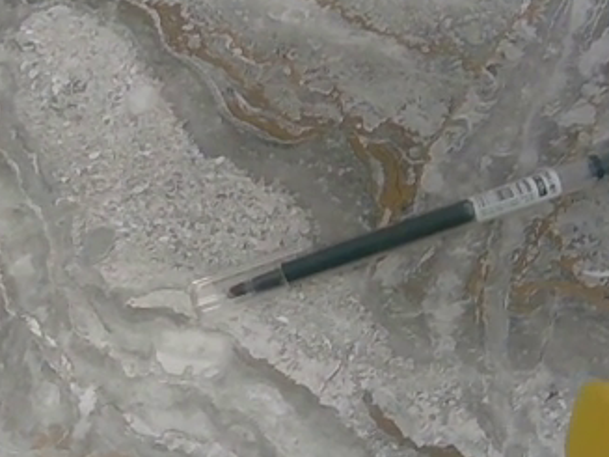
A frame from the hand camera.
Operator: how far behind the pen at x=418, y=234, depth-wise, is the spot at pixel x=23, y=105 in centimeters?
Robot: 3.7
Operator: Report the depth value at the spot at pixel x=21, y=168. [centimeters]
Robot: 25.8
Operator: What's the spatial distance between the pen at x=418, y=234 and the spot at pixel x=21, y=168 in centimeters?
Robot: 14.3
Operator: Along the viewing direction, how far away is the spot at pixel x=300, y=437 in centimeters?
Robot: 22.4
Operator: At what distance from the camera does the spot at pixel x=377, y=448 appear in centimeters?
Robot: 22.1
